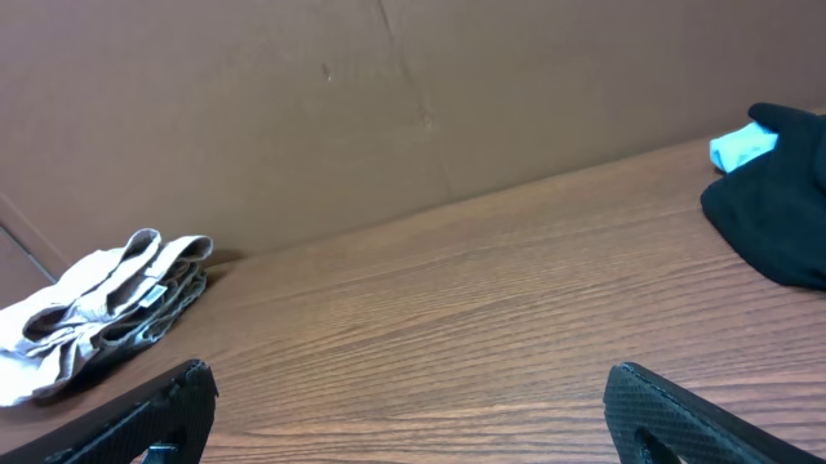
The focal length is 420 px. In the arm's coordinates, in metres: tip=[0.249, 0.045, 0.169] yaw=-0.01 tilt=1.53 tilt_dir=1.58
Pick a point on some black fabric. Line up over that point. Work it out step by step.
Black fabric: pixel (764, 204)
Spot straight below the gripper: below the picture
Gap right in the picture ≈ 0.258 m
Gap up in the picture ≈ 0.259 m
Picture right, in the arm's axes = (cos(yaw), sin(yaw)) = (cos(-0.01), sin(-0.01)) = (1.000, -0.010)
Picture up, in the arm's axes = (-sin(yaw), cos(yaw)) = (0.010, 1.000)
Move = gap right * picture right + gap up * picture up = 0.258 * (1.000, -0.010) + 0.259 * (0.010, 1.000) = (0.261, 0.256) m
New position = tip + move = (0.249, 0.045) + (0.261, 0.256) = (0.510, 0.301) m
Length of the move = sqrt(0.261^2 + 0.256^2) = 0.366 m
Already lined up (within 0.02 m)? 0.366 >= 0.02, so no
